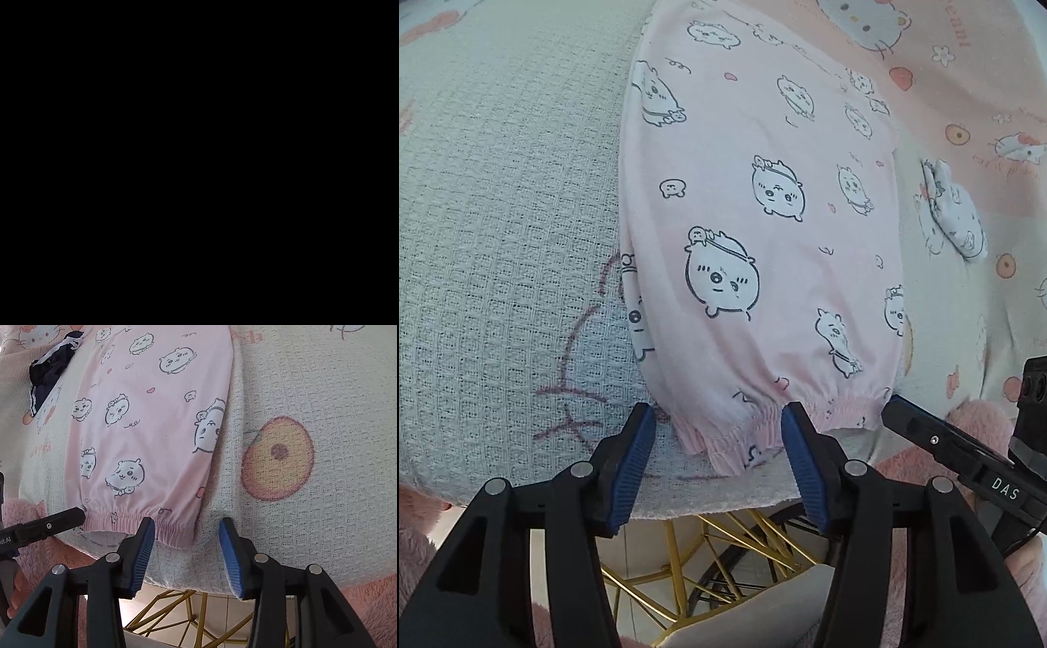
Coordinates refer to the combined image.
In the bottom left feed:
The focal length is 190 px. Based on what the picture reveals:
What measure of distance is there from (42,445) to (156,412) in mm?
337

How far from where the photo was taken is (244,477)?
0.424 ft

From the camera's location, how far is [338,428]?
0.103m

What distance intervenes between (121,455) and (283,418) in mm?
143

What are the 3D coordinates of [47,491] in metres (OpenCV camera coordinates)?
(-0.269, 0.011, 0.257)

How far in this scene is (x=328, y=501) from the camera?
103mm

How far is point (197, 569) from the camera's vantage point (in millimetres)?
135

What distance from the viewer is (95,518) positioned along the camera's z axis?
0.170m

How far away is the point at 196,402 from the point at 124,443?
79 mm

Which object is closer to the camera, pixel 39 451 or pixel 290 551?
pixel 290 551

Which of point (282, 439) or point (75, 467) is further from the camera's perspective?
point (75, 467)

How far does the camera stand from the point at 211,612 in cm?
84.9

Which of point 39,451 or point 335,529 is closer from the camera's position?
point 335,529

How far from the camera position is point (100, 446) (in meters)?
0.183

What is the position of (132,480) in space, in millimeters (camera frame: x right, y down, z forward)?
(-57, -5, 155)

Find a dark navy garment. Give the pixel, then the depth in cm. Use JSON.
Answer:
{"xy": [51, 366], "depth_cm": 30.9}

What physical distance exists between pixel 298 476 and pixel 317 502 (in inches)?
0.84

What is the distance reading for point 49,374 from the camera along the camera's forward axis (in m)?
0.304
